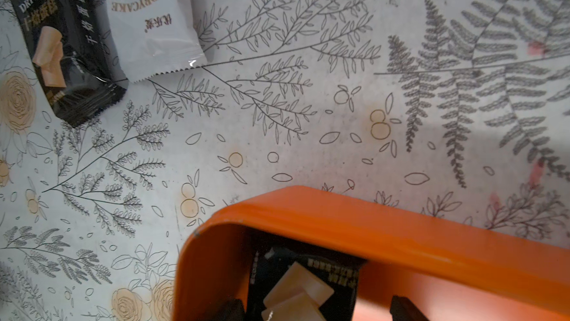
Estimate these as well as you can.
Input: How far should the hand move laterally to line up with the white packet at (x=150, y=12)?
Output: Just about 8.3 centimeters left.
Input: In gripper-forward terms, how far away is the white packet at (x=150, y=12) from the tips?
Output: That'd be 7.3 centimeters.
